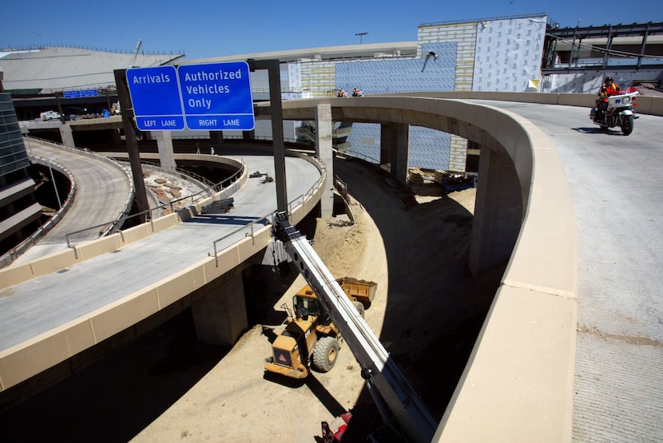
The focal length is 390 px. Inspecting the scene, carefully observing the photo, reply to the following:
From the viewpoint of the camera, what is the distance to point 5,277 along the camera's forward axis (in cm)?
1242

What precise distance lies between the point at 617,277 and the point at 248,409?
1464cm

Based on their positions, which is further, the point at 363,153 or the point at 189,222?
the point at 363,153

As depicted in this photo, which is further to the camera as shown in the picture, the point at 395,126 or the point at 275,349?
the point at 395,126

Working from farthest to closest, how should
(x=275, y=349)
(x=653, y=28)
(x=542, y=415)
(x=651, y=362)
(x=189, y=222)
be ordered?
1. (x=653, y=28)
2. (x=189, y=222)
3. (x=275, y=349)
4. (x=651, y=362)
5. (x=542, y=415)

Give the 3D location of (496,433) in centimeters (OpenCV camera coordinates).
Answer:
(103, 133, 243)

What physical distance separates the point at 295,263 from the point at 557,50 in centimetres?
6196

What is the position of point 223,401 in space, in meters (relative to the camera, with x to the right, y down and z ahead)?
(-4.51, 7.52, 16.16)

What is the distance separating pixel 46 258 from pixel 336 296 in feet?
33.5

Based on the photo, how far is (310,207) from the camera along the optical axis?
2392 cm

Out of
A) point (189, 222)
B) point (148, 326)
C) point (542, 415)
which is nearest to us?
point (542, 415)

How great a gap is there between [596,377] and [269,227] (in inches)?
599

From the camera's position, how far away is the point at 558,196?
6465 mm

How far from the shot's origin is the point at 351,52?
3039 inches

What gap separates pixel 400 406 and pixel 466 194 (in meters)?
29.7

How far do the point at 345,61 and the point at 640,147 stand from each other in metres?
49.5

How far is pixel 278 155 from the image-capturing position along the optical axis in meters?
16.3

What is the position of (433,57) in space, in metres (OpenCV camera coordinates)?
(12.96, -20.84, 49.34)

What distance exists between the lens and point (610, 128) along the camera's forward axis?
14.2 metres

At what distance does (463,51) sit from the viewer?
47750mm

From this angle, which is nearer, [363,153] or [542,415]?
[542,415]

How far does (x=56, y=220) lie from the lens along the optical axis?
27.9 meters

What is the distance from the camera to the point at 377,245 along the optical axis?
30.0 m
